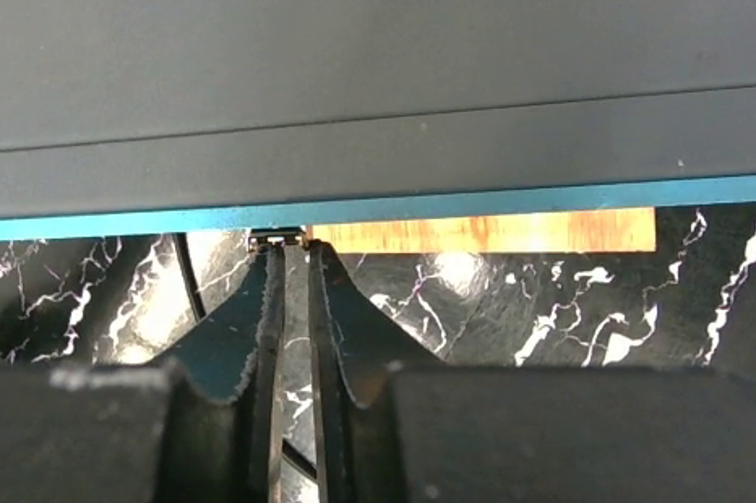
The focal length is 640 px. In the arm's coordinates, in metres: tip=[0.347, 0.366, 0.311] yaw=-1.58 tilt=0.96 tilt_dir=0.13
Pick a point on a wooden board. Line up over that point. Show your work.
Wooden board: at (584, 231)
Where the gripper would land: (383, 233)
Gap right in the image ≈ 0.128 m
Gap up in the image ≈ 0.001 m
Image right, in the arm's axes = (cos(yaw), sin(yaw)) = (cos(-1.58), sin(-1.58)) = (-0.009, -1.000)
Image up, in the arm's axes = (-sin(yaw), cos(yaw)) = (1.000, -0.009)
Move = gap right × image right + gap up × image up = 0.128 × (-0.009, -1.000) + 0.001 × (1.000, -0.009) = (0.000, -0.128) m
New position = tip + move = (0.347, 0.366) + (0.000, -0.128) = (0.347, 0.238) m
Distance to move = √(0.000² + (-0.128)²) = 0.128 m
Lined up to begin with (within 0.02 m)? 0.128 ≥ 0.02, so no
